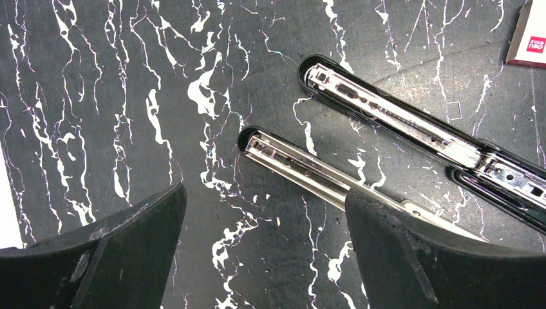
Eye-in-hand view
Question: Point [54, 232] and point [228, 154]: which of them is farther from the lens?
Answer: Point [54, 232].

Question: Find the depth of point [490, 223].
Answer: Approx. 20.8 cm.

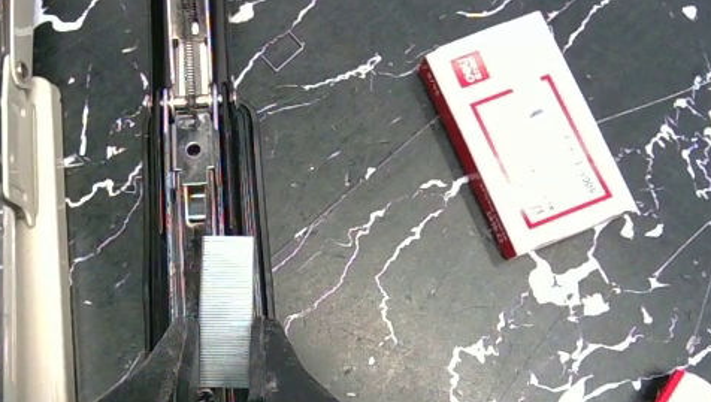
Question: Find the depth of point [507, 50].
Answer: Approx. 21.3 cm.

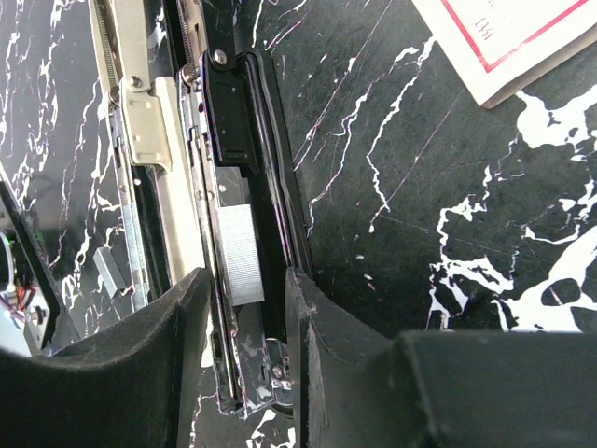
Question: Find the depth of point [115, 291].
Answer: Approx. 26.2 cm.

